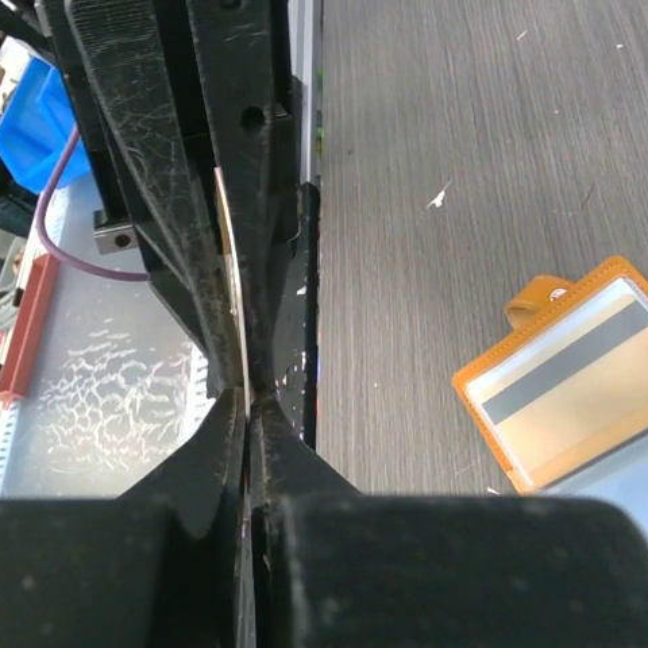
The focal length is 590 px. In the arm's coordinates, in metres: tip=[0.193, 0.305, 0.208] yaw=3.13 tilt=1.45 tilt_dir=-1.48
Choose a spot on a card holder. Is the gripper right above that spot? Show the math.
Card holder: pixel (624, 421)
Going straight down, the gripper lands at: (525, 528)
Error right in the image ~ 0.057 m
Error up in the image ~ 0.034 m
Image right, in the arm's axes = (cos(yaw), sin(yaw)) = (cos(3.13), sin(3.13)) = (-1.000, 0.012)
Image up, in the arm's axes = (-sin(yaw), cos(yaw)) = (-0.012, -1.000)
Move = error right * image right + error up * image up = 0.057 * (-1.000, 0.012) + 0.034 * (-0.012, -1.000) = (-0.057, -0.033) m
Goal = tip + move = (0.193, 0.305) + (-0.057, -0.033) = (0.136, 0.272) m
Distance to move = sqrt((-0.057)**2 + (-0.033)**2) = 0.066 m
Lined up (within 0.02 m)? 0.066 >= 0.02, so no
